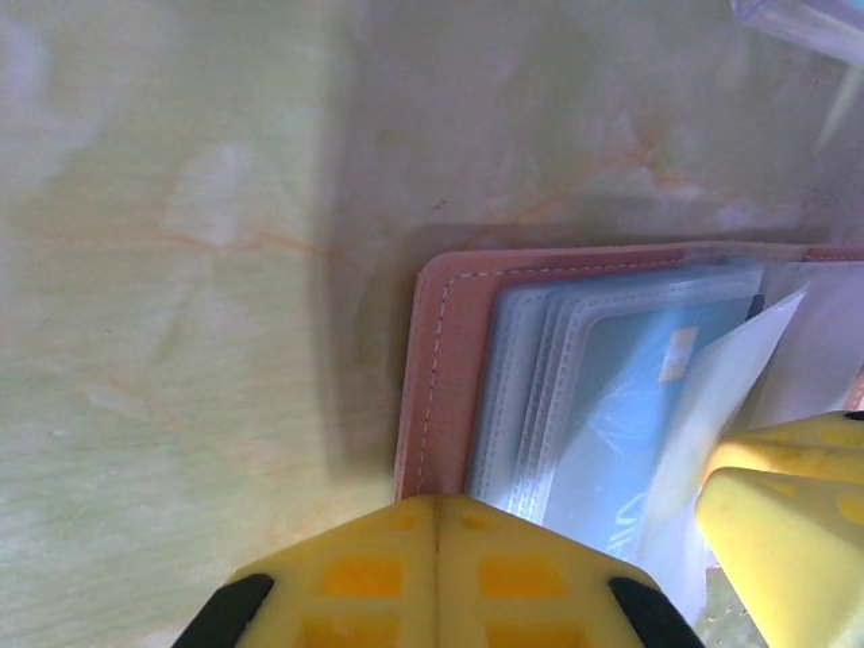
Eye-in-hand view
Query: In a per-half count of items, which half's total, left or right, does the blue credit card near [608, 419] not add to?
Result: left
Query: If this image were displayed mirrored, would the blue credit card near [608, 419] show up on the left or right half?
Result: left
